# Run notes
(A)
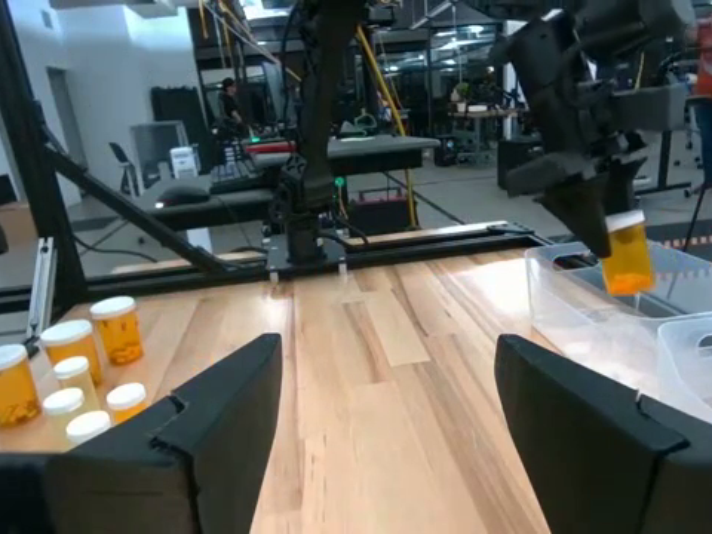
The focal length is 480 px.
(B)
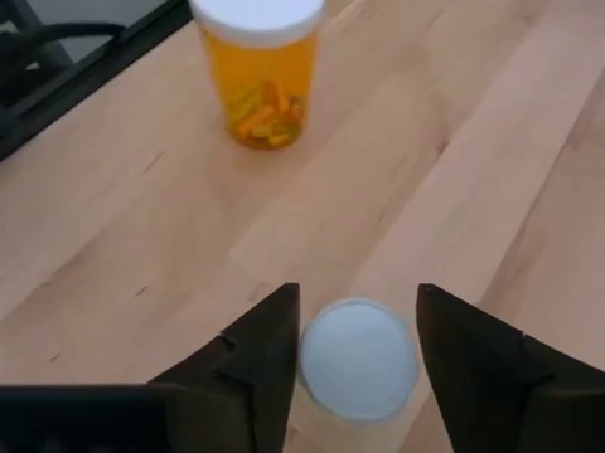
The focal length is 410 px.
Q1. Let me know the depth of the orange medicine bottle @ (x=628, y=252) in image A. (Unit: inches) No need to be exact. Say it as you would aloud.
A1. Seventeen inches.

